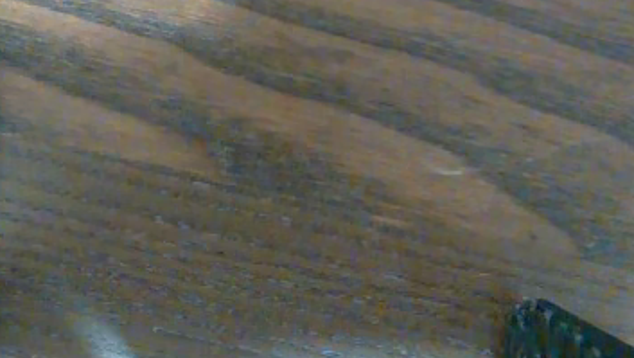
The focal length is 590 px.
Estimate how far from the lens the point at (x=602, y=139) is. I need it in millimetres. 103mm
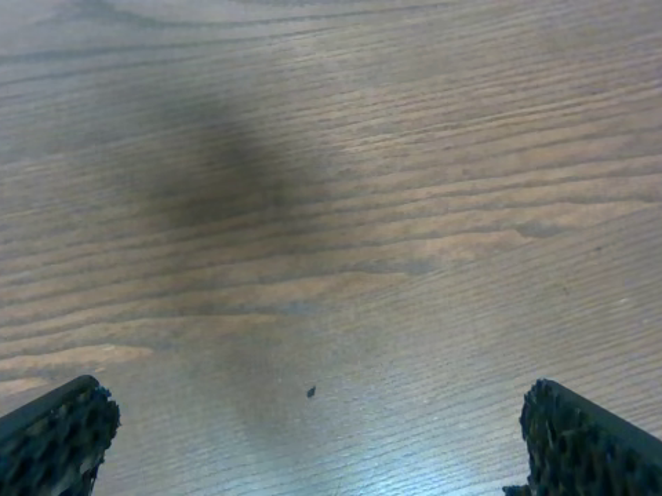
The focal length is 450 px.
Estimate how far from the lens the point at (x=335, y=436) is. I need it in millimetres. 253mm
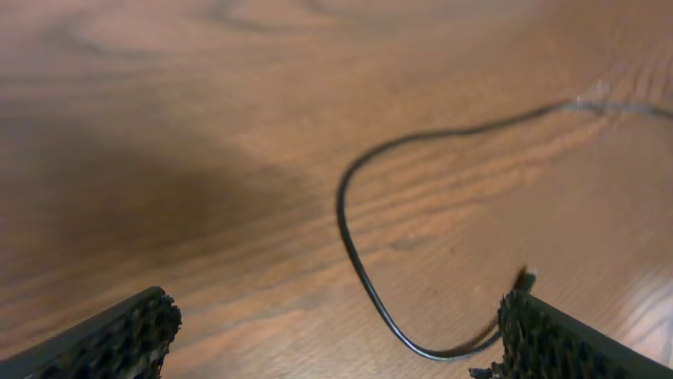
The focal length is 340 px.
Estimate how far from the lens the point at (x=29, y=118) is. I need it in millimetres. 216mm
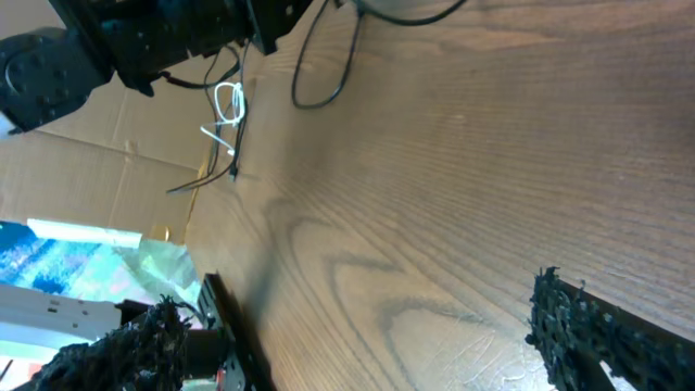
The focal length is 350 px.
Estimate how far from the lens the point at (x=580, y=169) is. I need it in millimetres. 190mm
